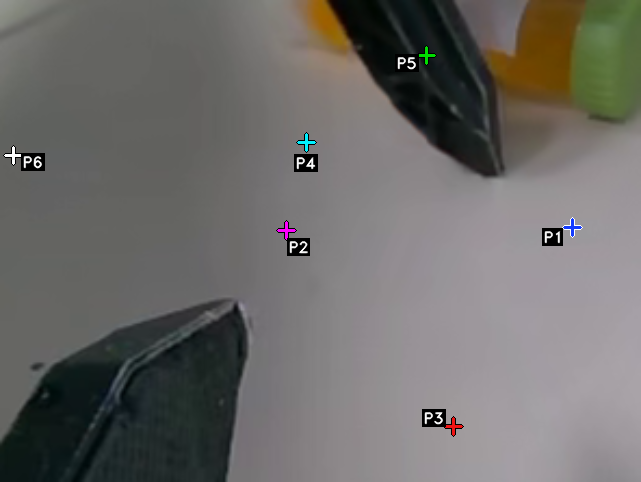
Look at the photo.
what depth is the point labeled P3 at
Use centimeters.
17.9 cm
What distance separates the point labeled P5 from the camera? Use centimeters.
22.3 cm
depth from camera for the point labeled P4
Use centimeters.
25.6 cm
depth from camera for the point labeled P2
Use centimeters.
23.1 cm
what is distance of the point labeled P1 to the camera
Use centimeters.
21.6 cm
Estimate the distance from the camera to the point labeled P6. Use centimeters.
27.4 cm
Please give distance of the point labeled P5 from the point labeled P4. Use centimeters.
4.6 cm
